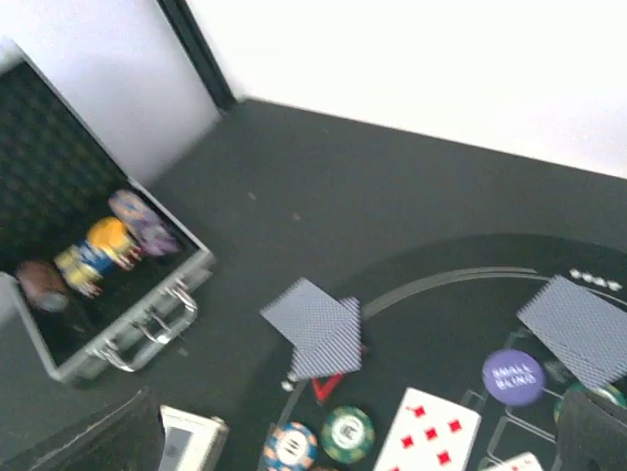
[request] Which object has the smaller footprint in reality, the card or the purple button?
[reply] The purple button.
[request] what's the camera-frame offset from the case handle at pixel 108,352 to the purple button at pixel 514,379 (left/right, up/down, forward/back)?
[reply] Right by 39.2 centimetres / down by 0.1 centimetres / back by 10.1 centimetres.
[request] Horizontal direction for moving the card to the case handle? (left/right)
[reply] Left.
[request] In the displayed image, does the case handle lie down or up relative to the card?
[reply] Up.
